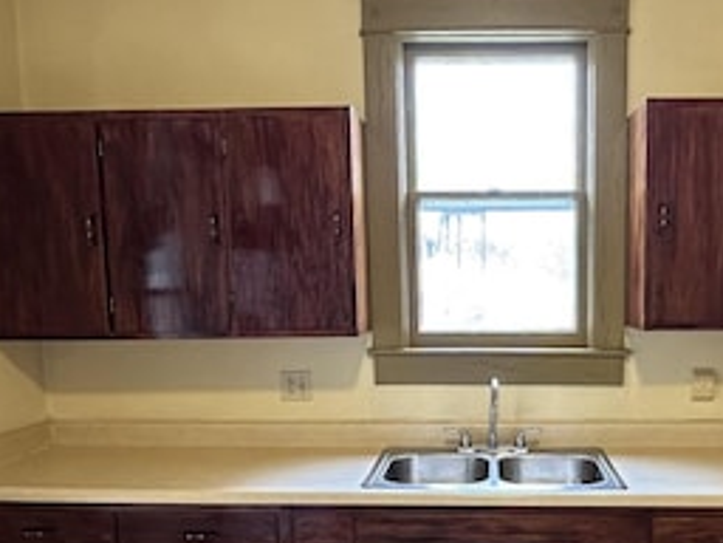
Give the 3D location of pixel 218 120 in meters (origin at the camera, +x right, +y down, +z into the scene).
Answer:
(-0.44, -0.48, 2.60)

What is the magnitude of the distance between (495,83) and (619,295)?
3.09 ft

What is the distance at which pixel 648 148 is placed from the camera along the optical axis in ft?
7.72

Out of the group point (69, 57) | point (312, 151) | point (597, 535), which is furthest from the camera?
point (69, 57)

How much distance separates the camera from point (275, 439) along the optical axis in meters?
2.86

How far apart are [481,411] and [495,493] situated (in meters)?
0.62

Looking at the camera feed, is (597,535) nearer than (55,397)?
Yes

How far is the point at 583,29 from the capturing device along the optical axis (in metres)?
2.69

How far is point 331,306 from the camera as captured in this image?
255cm

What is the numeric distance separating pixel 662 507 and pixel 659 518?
37 millimetres

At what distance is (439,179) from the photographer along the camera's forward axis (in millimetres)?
2836

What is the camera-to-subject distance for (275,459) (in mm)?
2651

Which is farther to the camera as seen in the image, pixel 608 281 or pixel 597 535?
pixel 608 281

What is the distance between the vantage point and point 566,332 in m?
2.72

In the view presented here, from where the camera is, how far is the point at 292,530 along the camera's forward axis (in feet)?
7.43

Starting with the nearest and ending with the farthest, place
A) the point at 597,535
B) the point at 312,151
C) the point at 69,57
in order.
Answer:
the point at 597,535, the point at 312,151, the point at 69,57

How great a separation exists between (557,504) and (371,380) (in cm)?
96

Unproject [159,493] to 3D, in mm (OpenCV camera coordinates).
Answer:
(-611, 717, 2337)

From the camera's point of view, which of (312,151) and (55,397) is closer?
(312,151)

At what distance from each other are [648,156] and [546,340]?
2.59 feet

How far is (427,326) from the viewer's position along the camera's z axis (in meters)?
2.84

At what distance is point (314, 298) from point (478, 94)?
1.02m

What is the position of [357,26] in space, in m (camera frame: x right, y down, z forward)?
(0.02, -0.88, 2.85)
